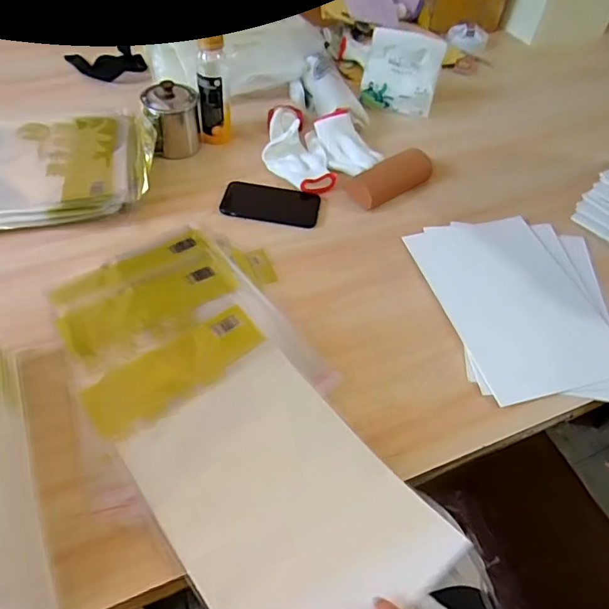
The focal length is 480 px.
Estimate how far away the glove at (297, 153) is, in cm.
82.7
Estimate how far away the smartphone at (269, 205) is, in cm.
76.1
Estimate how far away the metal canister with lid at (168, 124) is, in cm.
80.7
